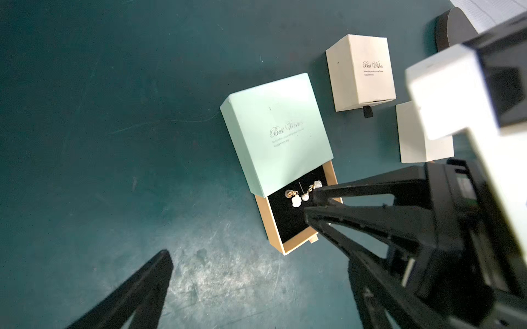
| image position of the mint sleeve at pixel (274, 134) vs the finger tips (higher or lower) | higher |
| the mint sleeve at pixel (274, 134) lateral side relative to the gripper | right |
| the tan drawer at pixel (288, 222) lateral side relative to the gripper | right |
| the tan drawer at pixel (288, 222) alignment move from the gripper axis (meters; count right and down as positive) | (0.029, 0.060) |
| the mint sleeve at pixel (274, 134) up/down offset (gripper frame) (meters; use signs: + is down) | -0.033 |
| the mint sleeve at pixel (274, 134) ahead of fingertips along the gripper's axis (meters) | 0.097 |
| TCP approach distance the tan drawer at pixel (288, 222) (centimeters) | 9.0 |
